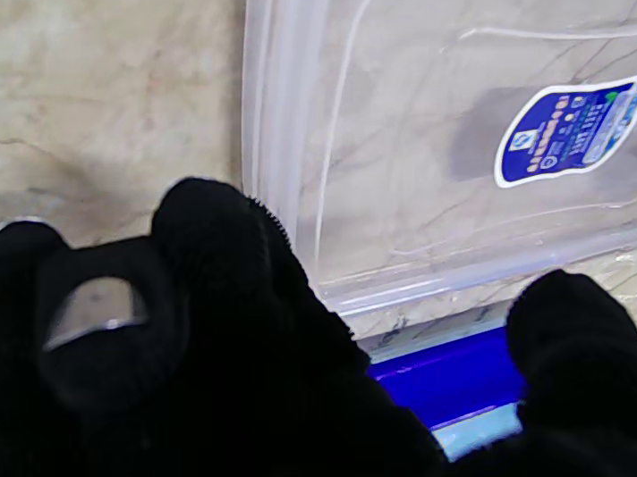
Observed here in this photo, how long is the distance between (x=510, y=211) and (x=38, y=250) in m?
0.17

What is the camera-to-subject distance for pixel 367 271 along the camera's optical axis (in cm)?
19.4

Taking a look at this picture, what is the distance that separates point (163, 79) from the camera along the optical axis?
112 mm

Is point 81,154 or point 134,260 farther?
point 81,154

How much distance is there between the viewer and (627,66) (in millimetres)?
173

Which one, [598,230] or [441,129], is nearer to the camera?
[441,129]

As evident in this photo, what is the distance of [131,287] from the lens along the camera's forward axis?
81mm

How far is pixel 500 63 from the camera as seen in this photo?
0.15m

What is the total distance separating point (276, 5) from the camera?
112 millimetres

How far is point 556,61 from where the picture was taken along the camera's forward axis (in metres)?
0.16

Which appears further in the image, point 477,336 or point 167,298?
point 477,336

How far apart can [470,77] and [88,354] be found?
0.13 meters

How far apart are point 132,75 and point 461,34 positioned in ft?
0.29

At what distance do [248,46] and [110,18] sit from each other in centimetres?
3.2

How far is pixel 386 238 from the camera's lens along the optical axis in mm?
186

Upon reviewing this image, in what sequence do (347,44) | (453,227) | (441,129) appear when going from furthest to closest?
(453,227) → (441,129) → (347,44)

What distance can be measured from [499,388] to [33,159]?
0.21 metres

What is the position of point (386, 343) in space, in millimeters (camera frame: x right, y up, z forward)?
(31, -49, 237)

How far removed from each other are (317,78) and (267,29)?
0.02 meters

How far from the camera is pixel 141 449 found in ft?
0.23

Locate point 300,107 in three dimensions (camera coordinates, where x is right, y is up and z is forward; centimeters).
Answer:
(-0.5, 3.6, 13.3)

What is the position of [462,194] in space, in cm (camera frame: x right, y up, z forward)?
(5.2, 1.6, 18.5)

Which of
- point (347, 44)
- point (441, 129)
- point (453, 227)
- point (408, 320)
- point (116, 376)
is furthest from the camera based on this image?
point (408, 320)
